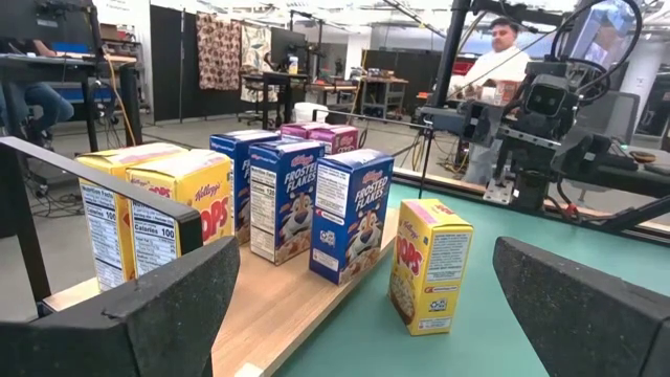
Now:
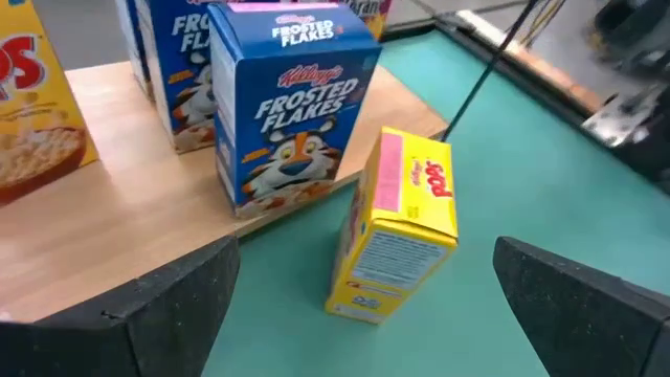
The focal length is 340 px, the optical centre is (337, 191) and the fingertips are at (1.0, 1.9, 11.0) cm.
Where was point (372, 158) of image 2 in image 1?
[403, 219]
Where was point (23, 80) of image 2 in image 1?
[221, 221]
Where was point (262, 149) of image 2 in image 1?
[355, 222]
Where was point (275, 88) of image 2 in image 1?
[362, 184]
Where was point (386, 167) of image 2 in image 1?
[419, 211]
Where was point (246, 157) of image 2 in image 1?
[349, 229]
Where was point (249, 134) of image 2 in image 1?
[351, 212]
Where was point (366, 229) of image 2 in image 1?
[428, 238]
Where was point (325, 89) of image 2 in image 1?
[377, 183]
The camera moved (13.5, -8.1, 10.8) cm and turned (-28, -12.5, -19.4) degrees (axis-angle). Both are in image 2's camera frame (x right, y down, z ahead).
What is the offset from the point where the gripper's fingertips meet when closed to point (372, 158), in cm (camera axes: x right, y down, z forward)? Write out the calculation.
Match in image 1: (403, 219)
Lens distortion: small
Corrected for the turn = (403, 219) rotated by (28, 12.5, 19.4) degrees = (508, 82)
Parallax in x = 508 - 372 = 136 px
Pixels from centre = 508 - 337 = 171 px
Depth = (focal length · move right - pixels from centre · move ahead) / parallax = (340 · 13.5 - 171 · 10.8) / 136 = (4590 - 1846.8) / 136 = 2743.2 / 136 = 20.2 cm
Right of the camera = (x - centre x) · depth / focal length = (372 - 337) · 20.2 / 340 = 2.1 cm
Down from the camera = (y - centre y) · depth / focal length = (158 - 191) · 20.2 / 340 = -2.0 cm
From the fingertips = (right, down, depth) - fingertips = (2.1, -2.0, 20.2) - (1.0, 1.9, 11.0) = (1.1, -3.9, 9.2) cm
Between the fingers? no
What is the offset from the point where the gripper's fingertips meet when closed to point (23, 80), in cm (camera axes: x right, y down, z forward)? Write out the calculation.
Match in image 1: (221, 221)
Lens distortion: small
Corrected for the turn = (221, 221) rotated by (28, 12.5, 19.4) degrees = (318, 21)
Parallax in x = 318 - 23 = 295 px
Pixels from centre = 318 - 337 = -19 px
Depth = (focal length · move right - pixels from centre · move ahead) / parallax = (340 · 13.5 - (-19) · 10.8) / 295 = (4590 - (-205.2)) / 295 = 4795.2 / 295 = 16.3 cm
Right of the camera ≈ -15.3 cm
Down from the camera ≈ -5.4 cm
From the fingertips = (right, down, depth) - fingertips = (-15.3, -5.4, 16.3) - (1.0, 1.9, 11.0) = (-16.3, -7.3, 5.3) cm
Between the fingers? no
